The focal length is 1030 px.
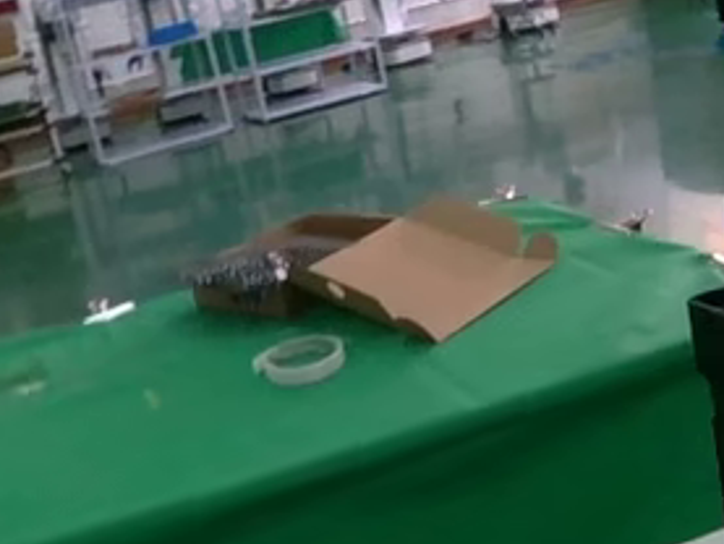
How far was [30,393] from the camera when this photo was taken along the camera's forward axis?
1143mm

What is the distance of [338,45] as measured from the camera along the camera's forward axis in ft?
22.005

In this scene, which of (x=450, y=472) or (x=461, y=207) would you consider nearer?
(x=450, y=472)

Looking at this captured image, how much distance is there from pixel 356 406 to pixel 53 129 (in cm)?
585.2

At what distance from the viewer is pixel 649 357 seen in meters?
0.993

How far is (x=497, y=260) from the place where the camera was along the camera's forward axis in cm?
123.9

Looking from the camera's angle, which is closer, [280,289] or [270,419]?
[270,419]

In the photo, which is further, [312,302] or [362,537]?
[312,302]

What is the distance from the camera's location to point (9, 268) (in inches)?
177.21

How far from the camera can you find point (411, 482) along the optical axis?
920 mm

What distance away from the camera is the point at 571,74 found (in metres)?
6.097

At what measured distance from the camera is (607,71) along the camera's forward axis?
5.972m

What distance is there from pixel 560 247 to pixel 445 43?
6993 millimetres

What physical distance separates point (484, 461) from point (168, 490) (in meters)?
0.278

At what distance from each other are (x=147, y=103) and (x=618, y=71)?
9.812 ft

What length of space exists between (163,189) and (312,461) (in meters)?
4.620

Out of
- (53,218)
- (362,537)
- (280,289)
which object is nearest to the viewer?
(362,537)

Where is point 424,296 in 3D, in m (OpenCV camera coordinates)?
(0.064, 0.026, 1.149)

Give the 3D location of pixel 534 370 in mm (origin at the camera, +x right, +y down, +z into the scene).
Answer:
(154, 89, 994)

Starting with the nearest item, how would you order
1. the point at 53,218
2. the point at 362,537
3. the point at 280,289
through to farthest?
the point at 362,537 < the point at 280,289 < the point at 53,218

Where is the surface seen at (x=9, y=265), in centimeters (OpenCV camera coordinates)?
(-161.8, -2.5, 455.1)

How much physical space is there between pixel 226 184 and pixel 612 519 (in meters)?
4.388

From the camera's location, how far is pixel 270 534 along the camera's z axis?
88.1 centimetres
